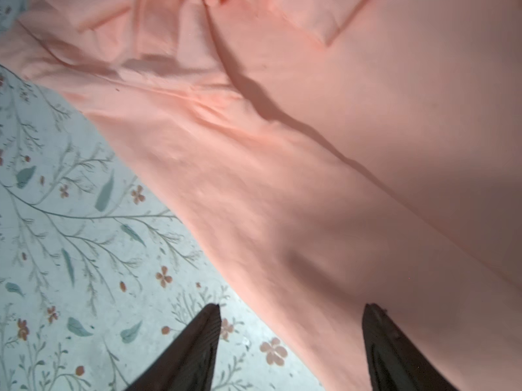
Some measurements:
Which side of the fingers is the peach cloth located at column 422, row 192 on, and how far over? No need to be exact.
I'd say 7 cm to the right.
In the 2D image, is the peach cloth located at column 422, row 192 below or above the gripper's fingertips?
In the 2D image, the peach cloth located at column 422, row 192 is above the gripper's fingertips.
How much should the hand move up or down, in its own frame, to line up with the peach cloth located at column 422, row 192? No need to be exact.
Move the gripper 4 cm up.
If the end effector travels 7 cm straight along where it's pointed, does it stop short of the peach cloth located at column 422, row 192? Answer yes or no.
no
